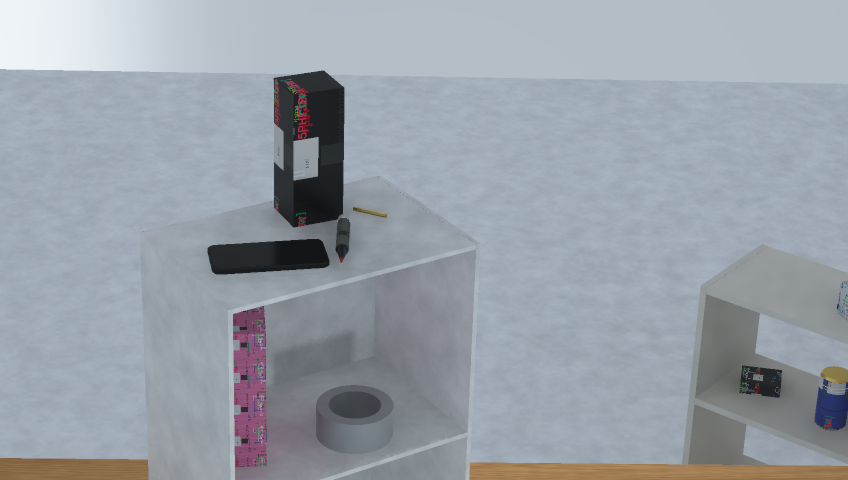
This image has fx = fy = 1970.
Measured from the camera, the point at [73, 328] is 5.57 meters away.
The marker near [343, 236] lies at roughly 2.70 meters from the camera.
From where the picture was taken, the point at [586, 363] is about 5.48 meters away.
